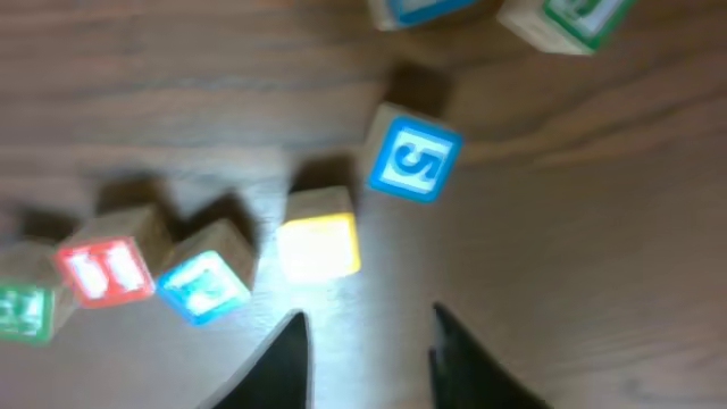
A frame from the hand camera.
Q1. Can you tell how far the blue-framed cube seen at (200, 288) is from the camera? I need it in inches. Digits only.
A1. 6.2

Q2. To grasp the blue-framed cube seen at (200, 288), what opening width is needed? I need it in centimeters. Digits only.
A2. 3.1

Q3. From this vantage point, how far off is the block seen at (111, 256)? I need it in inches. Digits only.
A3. 5.9

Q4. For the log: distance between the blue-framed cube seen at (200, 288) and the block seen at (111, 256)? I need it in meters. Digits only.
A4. 0.037

